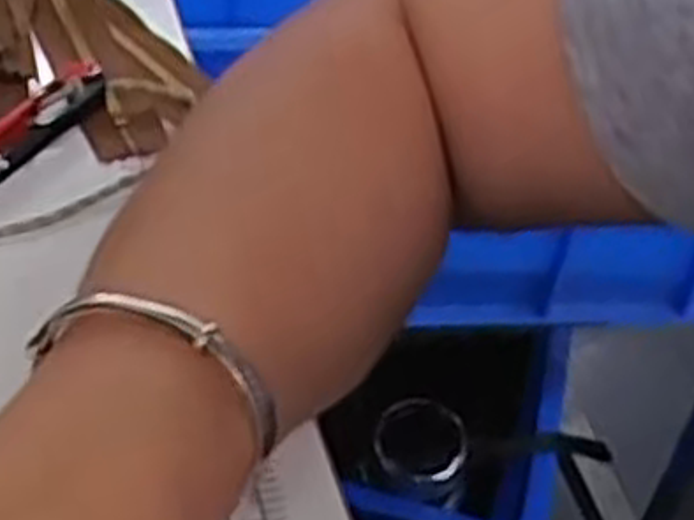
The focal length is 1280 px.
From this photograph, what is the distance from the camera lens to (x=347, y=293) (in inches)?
12.96

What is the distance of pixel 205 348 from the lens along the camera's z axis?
28.4 cm

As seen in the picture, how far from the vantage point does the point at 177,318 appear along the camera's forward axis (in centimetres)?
28.5

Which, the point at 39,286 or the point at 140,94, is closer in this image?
the point at 39,286

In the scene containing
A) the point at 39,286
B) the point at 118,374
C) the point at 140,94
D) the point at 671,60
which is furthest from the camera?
the point at 140,94

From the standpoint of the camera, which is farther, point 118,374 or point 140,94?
point 140,94

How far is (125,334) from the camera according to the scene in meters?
0.286

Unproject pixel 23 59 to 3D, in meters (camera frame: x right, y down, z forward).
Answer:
(-0.109, -0.068, 0.426)

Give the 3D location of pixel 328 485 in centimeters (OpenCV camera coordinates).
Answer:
(-0.5, 5.9, 33.6)

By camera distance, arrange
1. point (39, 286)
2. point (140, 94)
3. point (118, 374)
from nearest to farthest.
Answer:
point (118, 374)
point (39, 286)
point (140, 94)

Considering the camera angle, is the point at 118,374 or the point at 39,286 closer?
the point at 118,374

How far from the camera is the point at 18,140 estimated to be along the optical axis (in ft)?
1.354

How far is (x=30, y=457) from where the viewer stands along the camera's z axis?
0.864 ft

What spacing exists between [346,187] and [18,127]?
14.1cm

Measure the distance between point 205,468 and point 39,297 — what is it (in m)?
0.122

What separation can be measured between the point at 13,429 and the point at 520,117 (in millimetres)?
164

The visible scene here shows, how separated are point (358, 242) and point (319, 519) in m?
0.073

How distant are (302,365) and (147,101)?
15.4cm

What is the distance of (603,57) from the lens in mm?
330

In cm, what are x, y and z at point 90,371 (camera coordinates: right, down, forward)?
(-5.7, 2.5, 28.1)

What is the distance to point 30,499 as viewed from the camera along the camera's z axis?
0.253 m

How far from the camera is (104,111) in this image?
435 mm

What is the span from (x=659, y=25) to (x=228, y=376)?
0.445 feet
